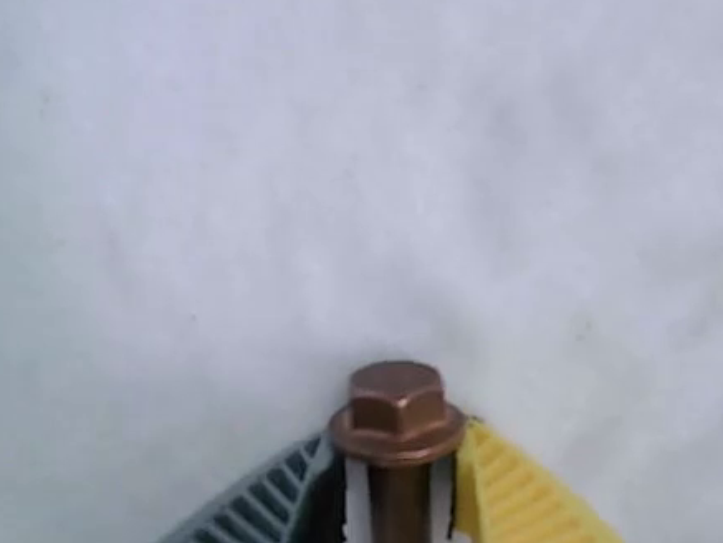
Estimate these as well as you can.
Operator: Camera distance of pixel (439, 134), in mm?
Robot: 111 mm.
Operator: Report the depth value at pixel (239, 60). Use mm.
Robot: 113 mm.
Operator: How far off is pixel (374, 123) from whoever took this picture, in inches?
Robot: 4.4 in.
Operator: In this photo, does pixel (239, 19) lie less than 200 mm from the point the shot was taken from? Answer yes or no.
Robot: Yes.
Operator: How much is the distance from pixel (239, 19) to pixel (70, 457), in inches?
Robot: 3.0 in.
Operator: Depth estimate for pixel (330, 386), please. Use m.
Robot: 0.120 m.
